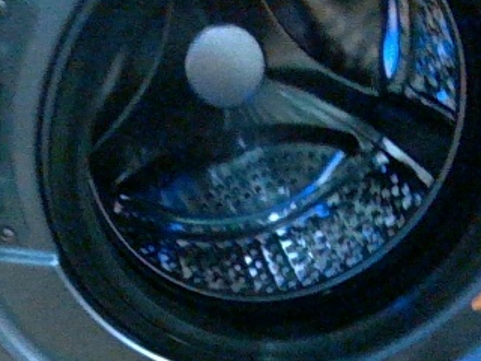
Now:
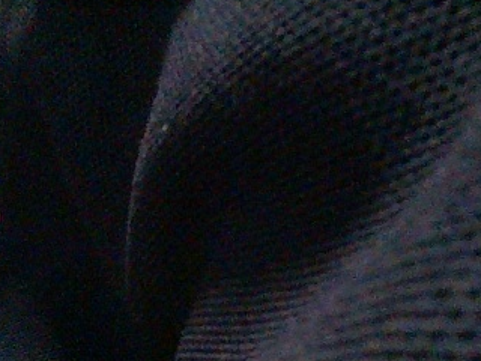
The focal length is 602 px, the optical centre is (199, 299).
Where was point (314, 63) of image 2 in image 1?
out of view
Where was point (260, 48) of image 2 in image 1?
out of view
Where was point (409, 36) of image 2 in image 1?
out of view
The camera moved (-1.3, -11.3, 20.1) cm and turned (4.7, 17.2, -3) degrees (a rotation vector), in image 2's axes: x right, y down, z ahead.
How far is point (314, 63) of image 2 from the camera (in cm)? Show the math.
In image 1: out of view, so can't triangulate
Estimated depth ≈ 5.8 cm
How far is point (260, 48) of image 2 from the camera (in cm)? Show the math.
In image 1: out of view, so can't triangulate
Estimated depth ≈ 5.9 cm
